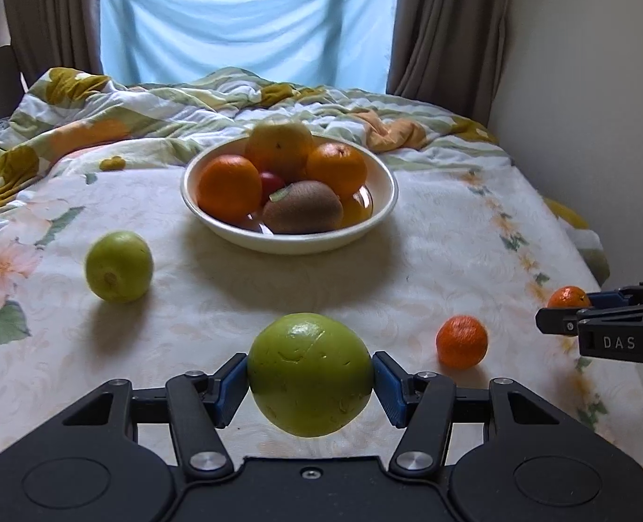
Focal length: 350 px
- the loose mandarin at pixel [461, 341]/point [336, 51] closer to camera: the loose mandarin at pixel [461, 341]
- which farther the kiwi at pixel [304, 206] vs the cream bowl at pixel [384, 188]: the cream bowl
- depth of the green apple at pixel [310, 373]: 11.9 centimetres
